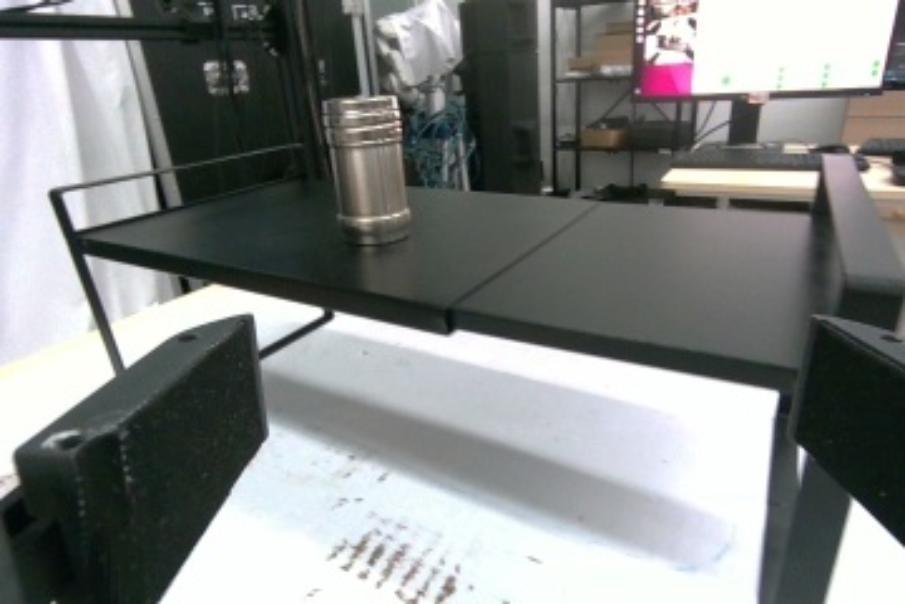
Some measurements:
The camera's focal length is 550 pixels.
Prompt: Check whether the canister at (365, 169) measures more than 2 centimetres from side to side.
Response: yes

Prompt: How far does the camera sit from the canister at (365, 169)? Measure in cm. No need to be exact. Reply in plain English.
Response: It's about 30 centimetres away.

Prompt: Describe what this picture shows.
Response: A shiny metal container stands on a raised black shelf above a white surface, with black gripper jaws on either side and a monitor and shelving in the background.

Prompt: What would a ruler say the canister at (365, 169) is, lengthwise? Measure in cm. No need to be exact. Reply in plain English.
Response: 8 centimetres, roughly.

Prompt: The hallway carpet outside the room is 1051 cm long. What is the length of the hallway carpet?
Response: 1051 cm

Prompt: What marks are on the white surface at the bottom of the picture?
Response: Brown, streaky scuff marks

